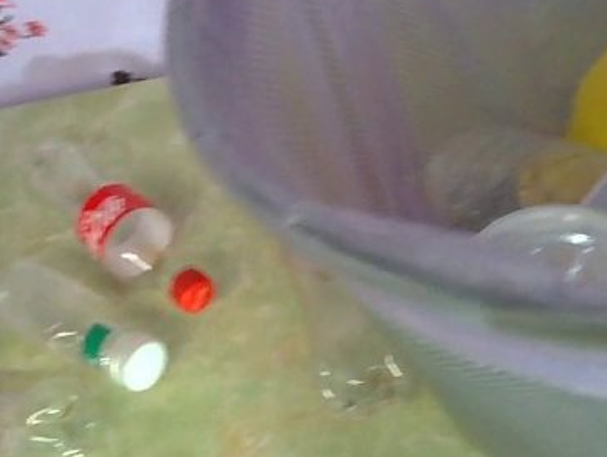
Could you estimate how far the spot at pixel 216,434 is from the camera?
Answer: 42.8 cm.
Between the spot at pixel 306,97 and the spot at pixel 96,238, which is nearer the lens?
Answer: The spot at pixel 306,97.
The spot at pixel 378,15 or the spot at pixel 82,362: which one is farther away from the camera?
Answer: The spot at pixel 82,362.
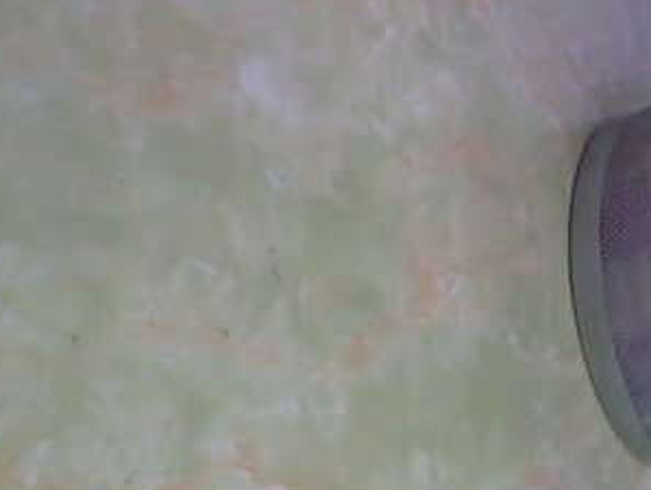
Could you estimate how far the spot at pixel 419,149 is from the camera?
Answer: 36.8 cm.
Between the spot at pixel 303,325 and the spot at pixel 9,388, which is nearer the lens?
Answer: The spot at pixel 9,388.
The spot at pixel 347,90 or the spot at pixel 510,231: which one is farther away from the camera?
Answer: The spot at pixel 510,231.
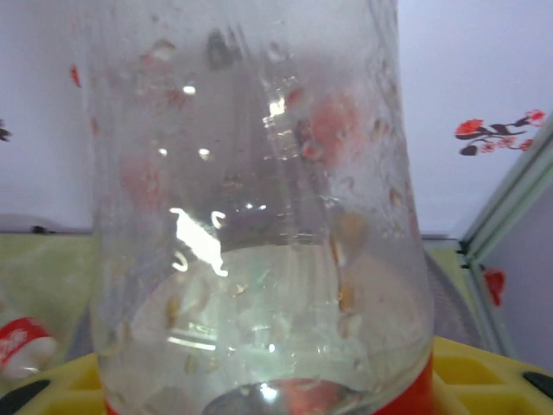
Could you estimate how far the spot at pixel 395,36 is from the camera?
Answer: 35.6 cm.
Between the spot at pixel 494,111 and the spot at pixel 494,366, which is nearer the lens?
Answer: The spot at pixel 494,366.
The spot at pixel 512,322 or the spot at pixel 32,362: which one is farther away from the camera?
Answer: The spot at pixel 512,322.
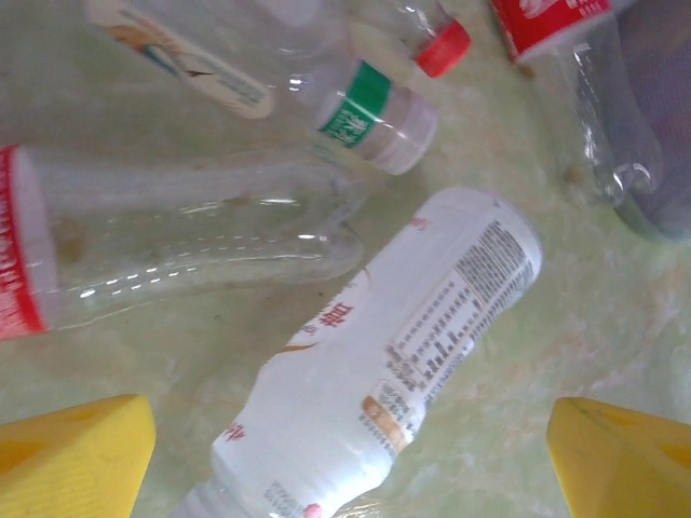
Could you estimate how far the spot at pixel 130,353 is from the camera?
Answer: 17.9 cm.
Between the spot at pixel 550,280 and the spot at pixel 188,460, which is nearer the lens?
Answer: The spot at pixel 188,460.
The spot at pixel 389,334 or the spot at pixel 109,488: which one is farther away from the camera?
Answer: The spot at pixel 389,334.
